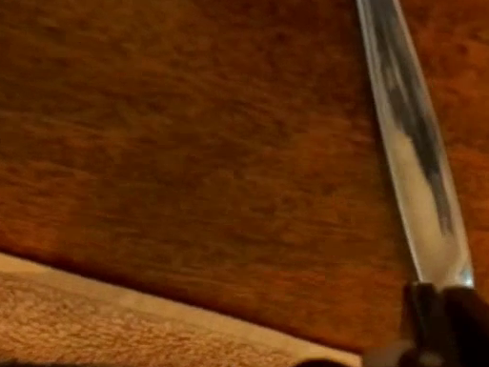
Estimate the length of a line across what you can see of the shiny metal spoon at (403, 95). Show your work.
True size ≈ 1.3 cm
Edges: (375, 103), (426, 90)
Size in pixels = √((426 − 375)² + (103 − 90)²) = 53 px
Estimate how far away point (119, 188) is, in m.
0.19
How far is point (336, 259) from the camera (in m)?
0.22
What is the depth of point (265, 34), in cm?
17.1
